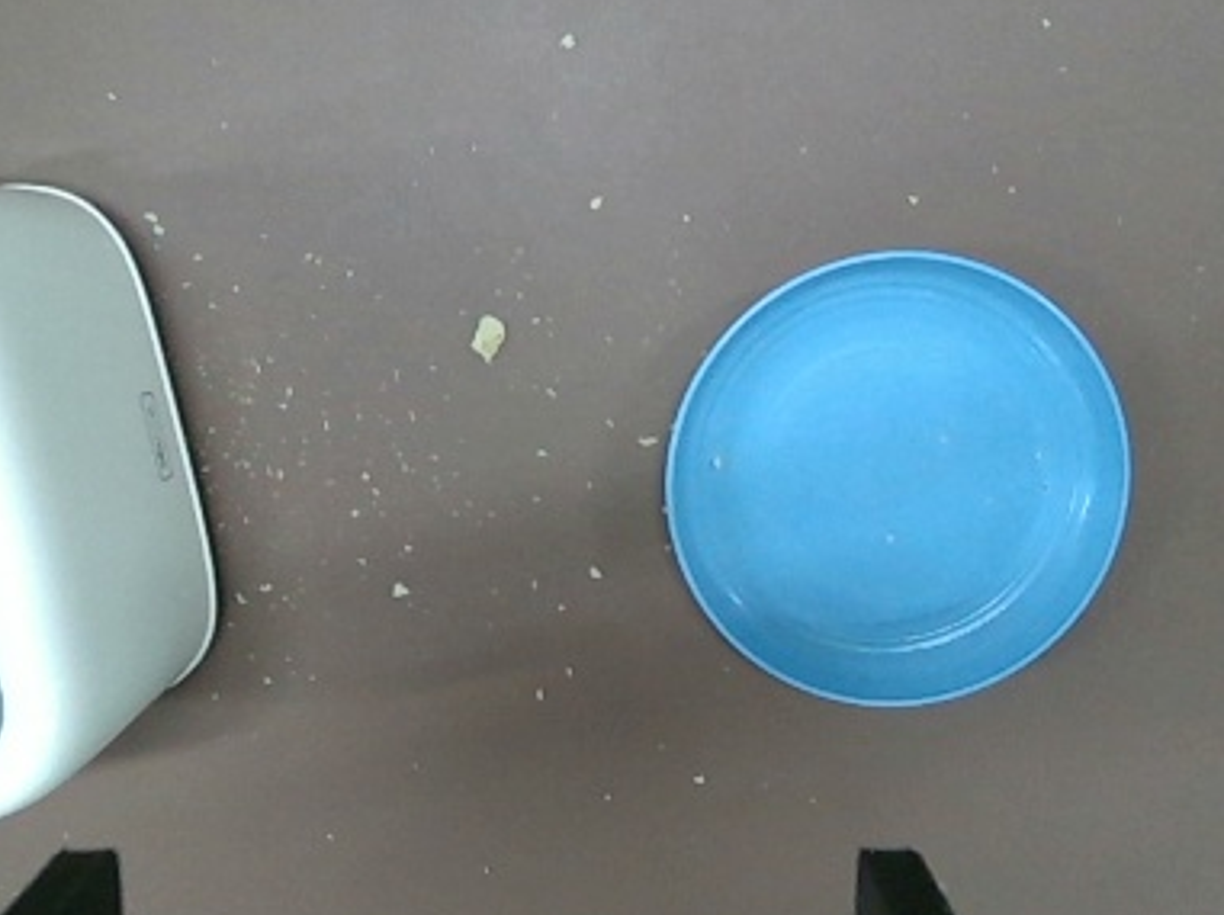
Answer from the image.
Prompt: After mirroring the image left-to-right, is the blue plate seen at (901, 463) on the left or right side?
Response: Left.

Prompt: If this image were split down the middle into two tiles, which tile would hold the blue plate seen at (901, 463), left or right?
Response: Right.

